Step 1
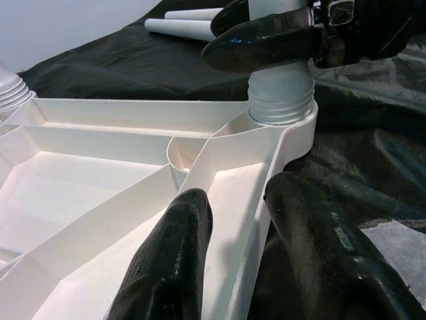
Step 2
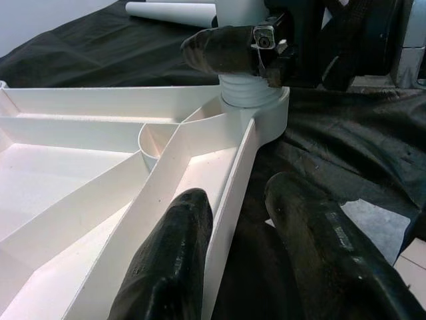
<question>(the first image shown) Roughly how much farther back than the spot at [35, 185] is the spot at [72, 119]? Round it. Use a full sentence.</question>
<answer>The range offset of the spot at [72, 119] beyond the spot at [35, 185] is 0.06 m.</answer>
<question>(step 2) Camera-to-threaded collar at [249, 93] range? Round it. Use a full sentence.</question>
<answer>Measured from the camera, the threaded collar at [249, 93] is 0.17 m away.</answer>
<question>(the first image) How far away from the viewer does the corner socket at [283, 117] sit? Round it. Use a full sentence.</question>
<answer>Relative to the camera, the corner socket at [283, 117] sits at a depth of 0.18 m.</answer>
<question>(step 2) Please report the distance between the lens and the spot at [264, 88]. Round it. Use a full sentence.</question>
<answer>The spot at [264, 88] is at a depth of 0.17 m.</answer>
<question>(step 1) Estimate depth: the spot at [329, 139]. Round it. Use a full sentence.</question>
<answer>Along the camera's viewing axis, the spot at [329, 139] is 0.22 m out.</answer>
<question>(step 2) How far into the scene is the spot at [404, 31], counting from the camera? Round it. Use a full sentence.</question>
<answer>In camera coordinates, the spot at [404, 31] has a depth of 0.11 m.</answer>
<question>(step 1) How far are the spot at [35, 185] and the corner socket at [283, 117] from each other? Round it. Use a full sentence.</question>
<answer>Between the spot at [35, 185] and the corner socket at [283, 117], the distance is 0.22 m.</answer>
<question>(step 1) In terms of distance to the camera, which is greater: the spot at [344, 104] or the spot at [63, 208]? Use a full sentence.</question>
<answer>In terms of distance to the camera, between the spot at [344, 104] and the spot at [63, 208] the larger belongs to the spot at [344, 104].</answer>
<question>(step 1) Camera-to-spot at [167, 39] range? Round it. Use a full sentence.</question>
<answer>The estimated depth of the spot at [167, 39] from the camera is 0.48 m.</answer>
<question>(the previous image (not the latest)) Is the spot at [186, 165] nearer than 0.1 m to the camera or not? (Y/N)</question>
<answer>N</answer>
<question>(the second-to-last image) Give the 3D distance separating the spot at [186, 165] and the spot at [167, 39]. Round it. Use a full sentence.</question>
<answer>The direct distance between the spot at [186, 165] and the spot at [167, 39] works out to 0.35 m.</answer>
